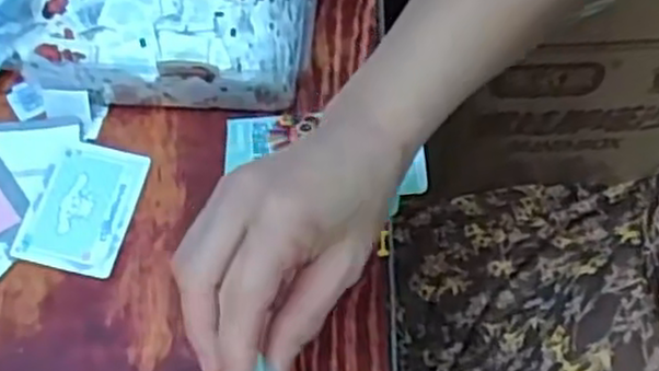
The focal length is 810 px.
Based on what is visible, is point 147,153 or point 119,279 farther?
point 147,153

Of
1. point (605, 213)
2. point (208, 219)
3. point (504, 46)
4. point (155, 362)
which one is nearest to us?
point (208, 219)

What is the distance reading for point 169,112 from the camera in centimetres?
55.7

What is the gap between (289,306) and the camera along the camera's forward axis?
360 millimetres

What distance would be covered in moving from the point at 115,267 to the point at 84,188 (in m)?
0.062

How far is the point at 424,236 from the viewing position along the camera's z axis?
1.835ft

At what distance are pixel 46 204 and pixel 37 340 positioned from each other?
3.61 inches

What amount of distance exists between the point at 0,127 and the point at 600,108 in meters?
0.620

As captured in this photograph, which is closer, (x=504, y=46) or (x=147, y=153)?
(x=504, y=46)

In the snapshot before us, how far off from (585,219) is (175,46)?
11.44 inches

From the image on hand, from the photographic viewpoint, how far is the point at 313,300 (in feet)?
1.188

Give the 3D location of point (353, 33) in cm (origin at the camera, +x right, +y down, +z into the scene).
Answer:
(1.6, -11.1, 59.6)

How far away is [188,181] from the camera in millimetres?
532

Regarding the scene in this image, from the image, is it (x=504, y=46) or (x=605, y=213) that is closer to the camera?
(x=504, y=46)

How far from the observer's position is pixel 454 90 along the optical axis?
0.397 meters

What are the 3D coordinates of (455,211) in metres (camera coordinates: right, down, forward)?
(0.086, 0.018, 0.569)

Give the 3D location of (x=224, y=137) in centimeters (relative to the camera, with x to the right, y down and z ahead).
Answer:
(-7.1, -3.2, 54.5)

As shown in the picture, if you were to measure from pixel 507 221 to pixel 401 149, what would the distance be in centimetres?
18.4

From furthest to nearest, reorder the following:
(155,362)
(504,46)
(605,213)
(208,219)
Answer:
(605,213)
(155,362)
(504,46)
(208,219)

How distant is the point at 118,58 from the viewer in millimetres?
535

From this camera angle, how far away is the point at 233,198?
34.8 cm

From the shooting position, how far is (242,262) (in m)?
0.336

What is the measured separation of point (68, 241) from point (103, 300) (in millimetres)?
47
